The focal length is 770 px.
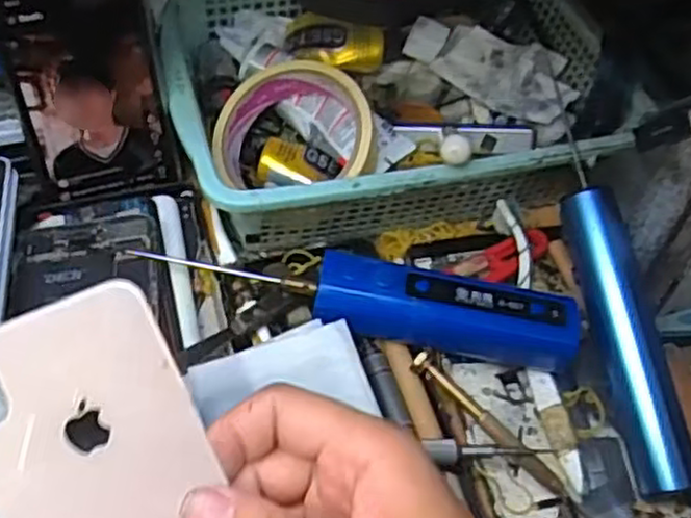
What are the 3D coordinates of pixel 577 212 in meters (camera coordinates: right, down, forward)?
(0.120, -0.024, 0.403)

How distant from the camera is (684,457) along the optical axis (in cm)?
36.3

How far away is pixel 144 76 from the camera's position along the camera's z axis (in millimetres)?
404

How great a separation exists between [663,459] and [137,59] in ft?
1.07

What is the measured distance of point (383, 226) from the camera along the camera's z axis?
448 mm

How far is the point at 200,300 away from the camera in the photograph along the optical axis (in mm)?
405

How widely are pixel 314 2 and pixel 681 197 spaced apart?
259 millimetres

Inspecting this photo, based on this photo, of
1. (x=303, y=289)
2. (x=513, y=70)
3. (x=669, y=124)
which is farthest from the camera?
(x=513, y=70)

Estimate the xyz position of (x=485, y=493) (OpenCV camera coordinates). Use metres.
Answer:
(0.066, 0.111, 0.366)

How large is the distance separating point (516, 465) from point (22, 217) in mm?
288

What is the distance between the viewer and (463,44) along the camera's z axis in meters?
0.51

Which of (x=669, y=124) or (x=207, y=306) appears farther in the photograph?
(x=207, y=306)

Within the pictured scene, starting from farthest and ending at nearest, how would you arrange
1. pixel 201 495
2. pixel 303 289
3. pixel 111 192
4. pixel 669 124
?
pixel 111 192, pixel 303 289, pixel 669 124, pixel 201 495

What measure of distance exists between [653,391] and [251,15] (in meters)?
0.33

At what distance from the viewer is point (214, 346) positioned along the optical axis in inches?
14.87

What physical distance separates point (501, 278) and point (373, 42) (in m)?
0.17

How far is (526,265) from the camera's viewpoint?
0.43 meters

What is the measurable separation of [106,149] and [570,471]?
292mm

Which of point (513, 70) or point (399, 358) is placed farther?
point (513, 70)

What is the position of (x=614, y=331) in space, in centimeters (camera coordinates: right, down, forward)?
(13.3, 3.6, 38.4)

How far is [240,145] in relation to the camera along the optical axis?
0.46m

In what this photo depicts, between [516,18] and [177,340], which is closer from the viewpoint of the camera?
[177,340]

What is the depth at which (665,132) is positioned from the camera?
1.168ft
